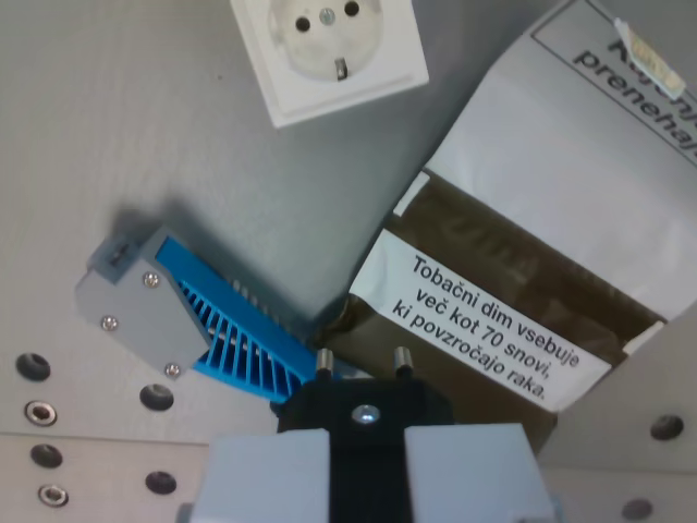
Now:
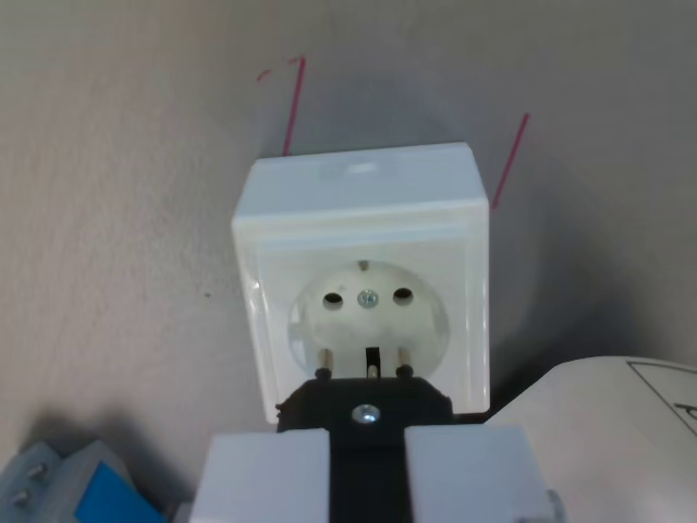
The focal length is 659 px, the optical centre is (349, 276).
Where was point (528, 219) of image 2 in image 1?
out of view
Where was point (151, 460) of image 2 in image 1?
[207, 235]
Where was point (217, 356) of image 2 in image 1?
[237, 131]
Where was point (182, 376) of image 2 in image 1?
[215, 154]
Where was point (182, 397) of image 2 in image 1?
[218, 173]
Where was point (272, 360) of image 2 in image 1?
[265, 66]
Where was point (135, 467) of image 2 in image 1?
[196, 245]
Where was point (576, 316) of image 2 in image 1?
[502, 35]
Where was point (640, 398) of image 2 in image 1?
[552, 68]
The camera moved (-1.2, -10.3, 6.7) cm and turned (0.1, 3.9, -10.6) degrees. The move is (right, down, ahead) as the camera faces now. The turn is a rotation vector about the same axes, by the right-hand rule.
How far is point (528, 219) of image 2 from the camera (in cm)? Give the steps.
Match in image 1: out of view, so can't triangulate
Depth ≈ 20.4 cm
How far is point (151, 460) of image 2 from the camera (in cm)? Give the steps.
Match in image 1: (207, 235)
Lens distortion: small
Without the rotation = (207, 235) rotated by (-0.1, -3.9, 10.6) degrees = (170, 205)
Shift in y = 205 − 460 = -255 px
Pixels from centre = 205 − 276 = -71 px
Depth = (focal length × move down − pixels from centre × move ahead) / shift = (659 × (-10.3) − (-71) × 6.7) / (-255) = (-6787.7 − (-475.7)) / (-255) = -6312 / (-255) = 24.8 cm
